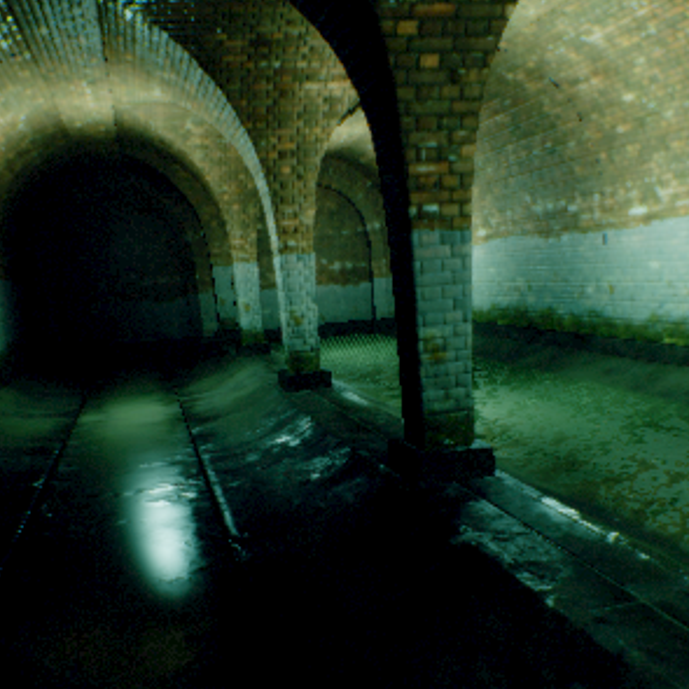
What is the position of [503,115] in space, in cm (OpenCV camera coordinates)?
(260, -364, 1291)

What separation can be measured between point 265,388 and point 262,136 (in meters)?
3.47

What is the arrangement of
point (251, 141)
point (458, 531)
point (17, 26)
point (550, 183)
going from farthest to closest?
point (550, 183), point (251, 141), point (17, 26), point (458, 531)

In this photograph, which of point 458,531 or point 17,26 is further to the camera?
point 17,26

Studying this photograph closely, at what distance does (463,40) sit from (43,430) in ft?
26.6

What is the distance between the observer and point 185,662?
4013 millimetres

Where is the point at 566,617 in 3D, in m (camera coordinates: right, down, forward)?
(1.01, 1.25, 3.26)

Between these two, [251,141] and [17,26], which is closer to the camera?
[17,26]

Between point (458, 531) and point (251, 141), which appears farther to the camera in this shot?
point (251, 141)

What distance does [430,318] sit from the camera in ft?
17.8

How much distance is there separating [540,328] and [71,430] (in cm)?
819

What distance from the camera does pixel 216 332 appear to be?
19569 millimetres

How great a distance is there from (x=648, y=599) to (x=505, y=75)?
32.2 ft

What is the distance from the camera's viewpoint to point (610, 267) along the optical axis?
11517 mm

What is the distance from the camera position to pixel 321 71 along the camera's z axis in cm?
931

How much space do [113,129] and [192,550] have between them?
1006 centimetres

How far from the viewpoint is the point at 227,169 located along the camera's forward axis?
47.0ft

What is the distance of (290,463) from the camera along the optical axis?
24.0ft

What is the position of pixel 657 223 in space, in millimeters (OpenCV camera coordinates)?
(4212, -1559, 10427)

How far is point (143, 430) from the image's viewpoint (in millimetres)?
10759

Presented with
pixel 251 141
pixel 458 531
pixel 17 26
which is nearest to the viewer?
pixel 458 531

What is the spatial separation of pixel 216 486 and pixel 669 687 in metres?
5.07

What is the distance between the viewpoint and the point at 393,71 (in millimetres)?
5086
